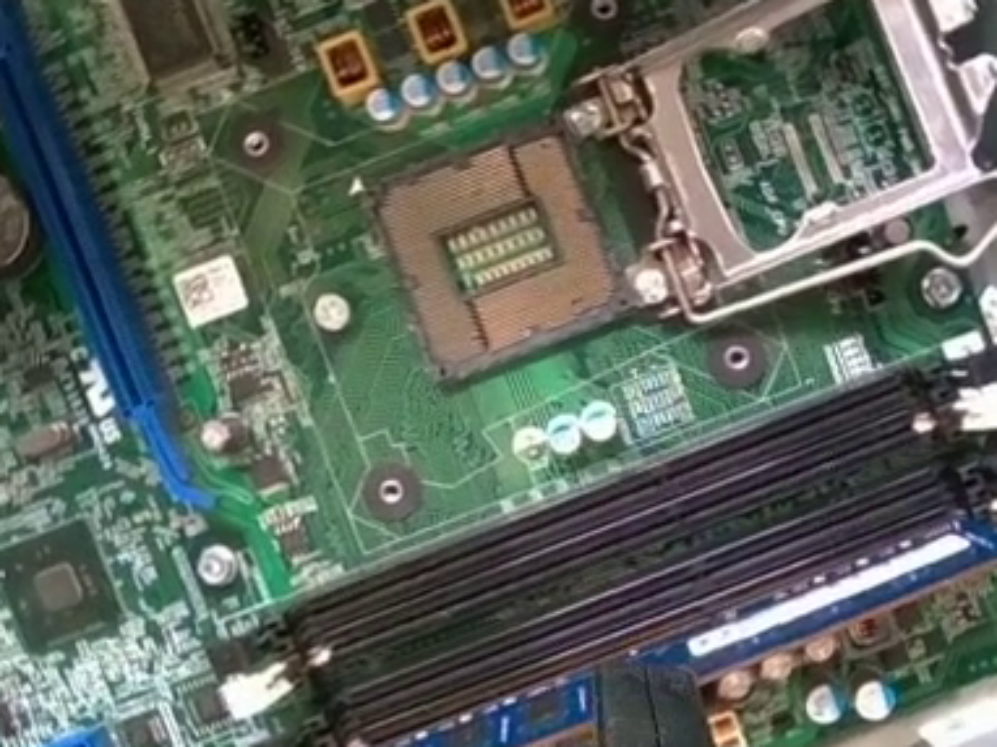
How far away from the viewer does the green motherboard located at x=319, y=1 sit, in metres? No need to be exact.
0.21 metres
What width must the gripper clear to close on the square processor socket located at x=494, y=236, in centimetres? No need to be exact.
4 centimetres
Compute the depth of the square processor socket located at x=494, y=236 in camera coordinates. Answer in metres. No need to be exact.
0.21 metres
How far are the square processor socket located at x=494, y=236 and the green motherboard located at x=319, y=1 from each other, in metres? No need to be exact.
0.06 metres
